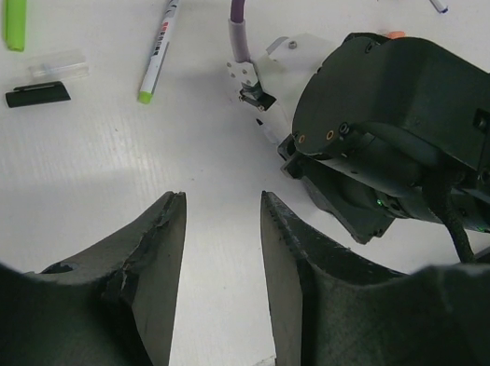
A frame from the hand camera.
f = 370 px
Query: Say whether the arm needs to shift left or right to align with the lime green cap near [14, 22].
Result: left
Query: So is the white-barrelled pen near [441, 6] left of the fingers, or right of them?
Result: right
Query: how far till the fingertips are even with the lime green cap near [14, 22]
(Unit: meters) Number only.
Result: 0.150
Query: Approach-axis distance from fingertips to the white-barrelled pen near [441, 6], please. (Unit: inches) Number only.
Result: 13.2
